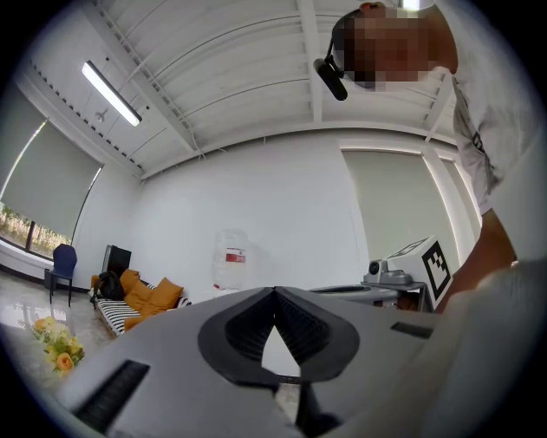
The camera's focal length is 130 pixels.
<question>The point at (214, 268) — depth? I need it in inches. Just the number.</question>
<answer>36.3</answer>
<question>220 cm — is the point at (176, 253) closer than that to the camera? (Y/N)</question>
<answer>Y.</answer>
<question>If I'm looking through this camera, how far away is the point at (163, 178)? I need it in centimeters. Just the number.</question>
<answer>228.9</answer>
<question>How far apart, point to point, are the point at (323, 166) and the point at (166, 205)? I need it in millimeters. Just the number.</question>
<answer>2484</answer>
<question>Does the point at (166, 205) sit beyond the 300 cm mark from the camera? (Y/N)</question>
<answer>N.</answer>
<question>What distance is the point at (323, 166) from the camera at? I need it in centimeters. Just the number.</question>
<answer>139.6</answer>
